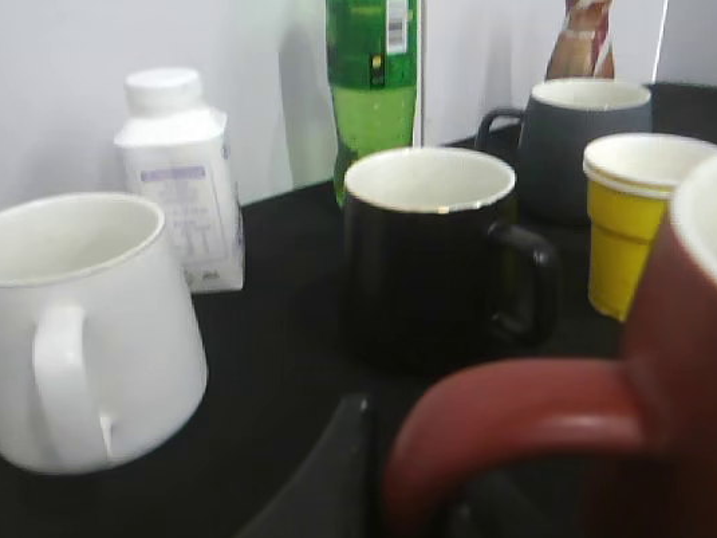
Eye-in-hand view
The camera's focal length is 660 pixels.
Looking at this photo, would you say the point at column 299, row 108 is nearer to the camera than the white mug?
no
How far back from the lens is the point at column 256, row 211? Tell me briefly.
Roughly 48.4 cm.
